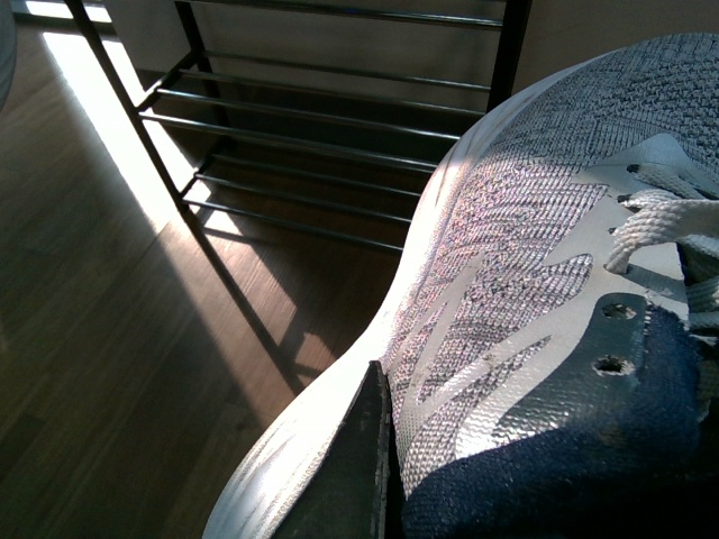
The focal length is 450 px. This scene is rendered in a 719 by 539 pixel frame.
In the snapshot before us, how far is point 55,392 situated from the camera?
0.634 meters

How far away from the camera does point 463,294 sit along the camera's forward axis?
0.093m

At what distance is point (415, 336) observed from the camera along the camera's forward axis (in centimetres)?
9.5

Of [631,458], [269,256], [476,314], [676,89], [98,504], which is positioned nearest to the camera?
[631,458]

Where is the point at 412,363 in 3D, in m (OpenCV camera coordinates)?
(0.010, 0.017, 0.087)

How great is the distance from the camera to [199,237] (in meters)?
0.801

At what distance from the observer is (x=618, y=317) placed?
0.071 metres

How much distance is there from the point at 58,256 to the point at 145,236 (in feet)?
0.498

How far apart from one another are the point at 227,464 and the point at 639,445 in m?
0.586

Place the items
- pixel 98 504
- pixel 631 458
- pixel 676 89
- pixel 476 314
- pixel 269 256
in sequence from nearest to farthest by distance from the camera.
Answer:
pixel 631 458, pixel 476 314, pixel 676 89, pixel 98 504, pixel 269 256

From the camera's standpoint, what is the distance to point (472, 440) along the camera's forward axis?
0.210 feet

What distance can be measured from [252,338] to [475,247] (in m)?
0.602

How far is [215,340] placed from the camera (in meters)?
0.668

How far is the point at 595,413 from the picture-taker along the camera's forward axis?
0.059m

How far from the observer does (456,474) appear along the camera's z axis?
0.065 metres

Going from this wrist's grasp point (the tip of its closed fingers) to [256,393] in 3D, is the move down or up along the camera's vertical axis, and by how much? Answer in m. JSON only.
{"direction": "down", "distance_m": 0.141}

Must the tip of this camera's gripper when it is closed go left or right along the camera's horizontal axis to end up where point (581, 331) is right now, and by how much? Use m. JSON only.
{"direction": "right", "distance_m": 0.027}

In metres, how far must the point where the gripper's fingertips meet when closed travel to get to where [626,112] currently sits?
0.095

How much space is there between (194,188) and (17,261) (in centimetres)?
33.1

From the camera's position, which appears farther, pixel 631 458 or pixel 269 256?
pixel 269 256

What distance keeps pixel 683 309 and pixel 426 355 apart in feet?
0.142

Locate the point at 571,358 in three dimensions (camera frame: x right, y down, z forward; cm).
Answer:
(3.2, 1.3, 6.7)

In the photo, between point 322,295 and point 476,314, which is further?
point 322,295

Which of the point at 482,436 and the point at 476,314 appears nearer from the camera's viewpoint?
the point at 482,436

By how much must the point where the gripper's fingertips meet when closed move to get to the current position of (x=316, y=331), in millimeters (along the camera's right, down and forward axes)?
(-73, 62, 567)

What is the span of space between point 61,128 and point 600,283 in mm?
1258

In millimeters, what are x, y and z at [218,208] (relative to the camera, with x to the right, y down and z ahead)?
(-258, -122, 815)
